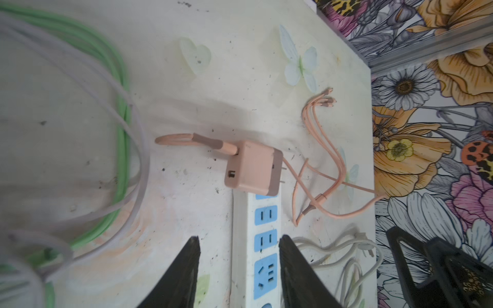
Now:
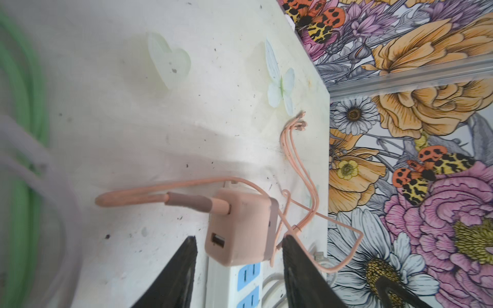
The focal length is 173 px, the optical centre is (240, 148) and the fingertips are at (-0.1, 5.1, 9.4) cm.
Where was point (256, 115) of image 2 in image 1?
[273, 92]
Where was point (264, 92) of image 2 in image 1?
[280, 72]
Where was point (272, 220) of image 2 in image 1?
[276, 164]
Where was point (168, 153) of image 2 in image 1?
[198, 120]
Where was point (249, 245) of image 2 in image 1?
[254, 177]
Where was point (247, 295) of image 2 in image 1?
[264, 231]
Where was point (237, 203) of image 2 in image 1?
[243, 146]
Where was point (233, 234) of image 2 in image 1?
[240, 166]
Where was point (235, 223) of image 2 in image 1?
[242, 159]
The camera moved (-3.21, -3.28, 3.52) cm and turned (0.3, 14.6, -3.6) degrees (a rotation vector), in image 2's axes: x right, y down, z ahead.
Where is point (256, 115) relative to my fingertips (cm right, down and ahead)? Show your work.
In image 1: (273, 92)
Lens distortion: small
Without the rotation = (273, 92) rotated by (-0.3, -14.6, 3.6) degrees = (232, 95)
Disparity in x = 232 − 256 = -24 px
Pixels from centre = 232 − 240 = -8 px
Depth = (focal length × move right − pixels from centre × move ahead) / disparity = (173 × (-3.21) − (-8) × 3.52) / (-24) = (-555.33 − (-28.16)) / (-24) = -527.17 / (-24) = 22.0 cm
Right of the camera ≈ 2.1 cm
Down from the camera ≈ -3.9 cm
Offset = (right, down, depth) − fingertips = (2.1, -3.9, 22.0) − (-0.1, 5.1, 9.4) = (2.2, -9.0, 12.6) cm
Between the fingers? no
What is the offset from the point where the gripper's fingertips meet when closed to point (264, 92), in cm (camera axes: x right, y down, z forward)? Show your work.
In image 1: (280, 72)
Lens distortion: small
Without the rotation = (280, 72) rotated by (-0.3, -14.6, 3.6) degrees = (240, 76)
Disparity in x = 240 − 264 = -24 px
Pixels from centre = 240 − 240 = 0 px
Depth = (focal length × move right − pixels from centre × move ahead) / disparity = (173 × (-3.21) − 0 × 3.52) / (-24) = (-555.33 − 0) / (-24) = -555.33 / (-24) = 23.1 cm
Right of the camera ≈ 3.2 cm
Down from the camera ≈ -7.0 cm
Offset = (right, down, depth) − fingertips = (3.2, -7.0, 23.1) − (-0.1, 5.1, 9.4) = (3.3, -12.1, 13.7) cm
Between the fingers? no
